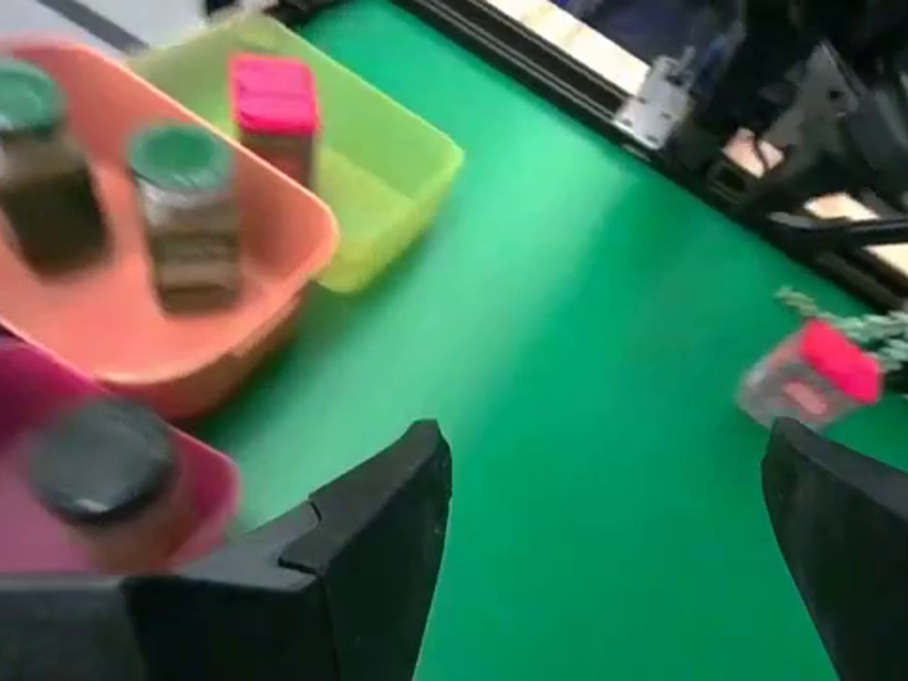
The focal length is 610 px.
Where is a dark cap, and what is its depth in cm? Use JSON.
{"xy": [99, 453], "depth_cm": 21.3}
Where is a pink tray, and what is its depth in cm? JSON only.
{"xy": [6, 386], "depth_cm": 27.0}
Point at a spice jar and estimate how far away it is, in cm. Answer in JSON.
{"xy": [2, 103], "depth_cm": 26.6}
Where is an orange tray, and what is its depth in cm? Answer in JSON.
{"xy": [129, 339], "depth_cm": 33.8}
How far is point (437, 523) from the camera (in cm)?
9.4
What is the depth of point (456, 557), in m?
0.348
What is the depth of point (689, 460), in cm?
44.6
